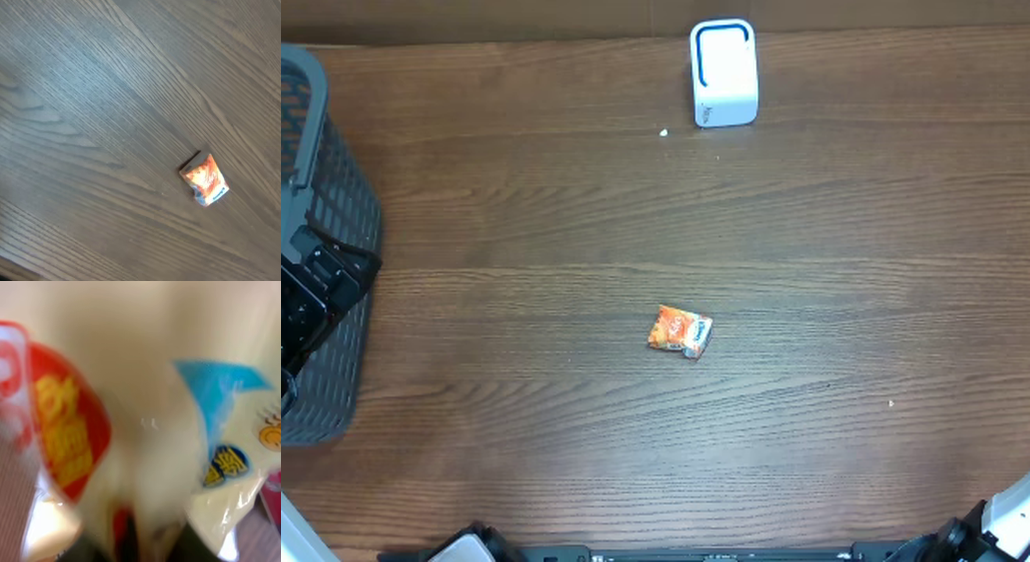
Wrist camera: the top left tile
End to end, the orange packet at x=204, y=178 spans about 7.8cm.
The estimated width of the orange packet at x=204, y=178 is 5.4cm.
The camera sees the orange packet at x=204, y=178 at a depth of 48.5cm.
